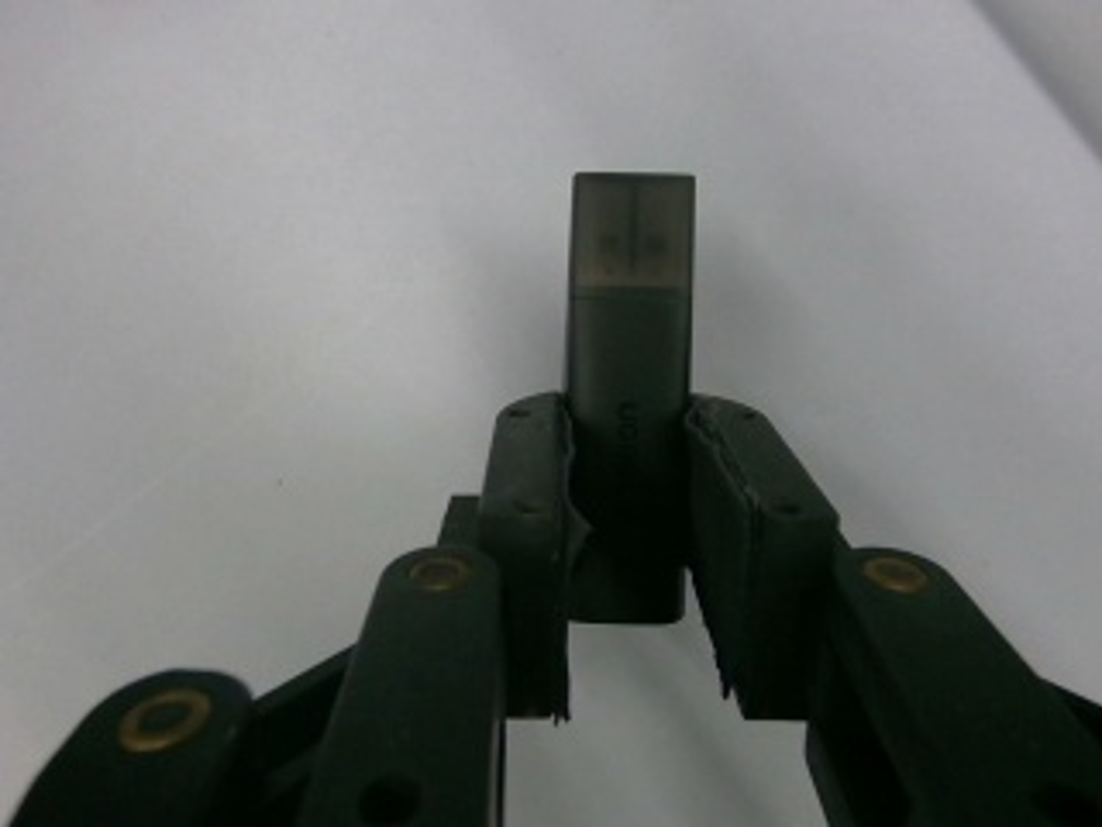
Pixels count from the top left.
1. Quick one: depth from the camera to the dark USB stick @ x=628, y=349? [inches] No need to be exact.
Somewhere near 3 in.
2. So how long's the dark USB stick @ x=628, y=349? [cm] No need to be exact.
Somewhere around 5 cm.
